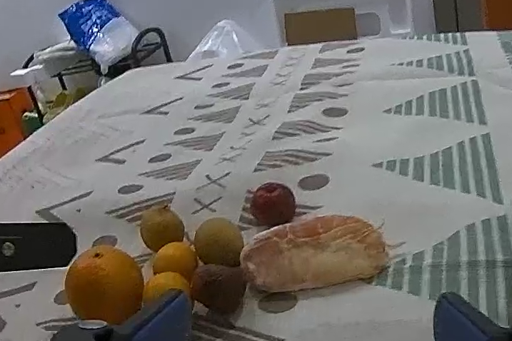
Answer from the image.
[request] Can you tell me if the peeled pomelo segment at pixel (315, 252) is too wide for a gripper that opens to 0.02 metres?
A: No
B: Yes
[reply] B
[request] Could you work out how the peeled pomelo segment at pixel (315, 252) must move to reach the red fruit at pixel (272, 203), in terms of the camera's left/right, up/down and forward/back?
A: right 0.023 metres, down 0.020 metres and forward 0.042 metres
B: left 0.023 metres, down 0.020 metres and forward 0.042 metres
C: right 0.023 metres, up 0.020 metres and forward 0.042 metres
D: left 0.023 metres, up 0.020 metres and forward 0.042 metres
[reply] D
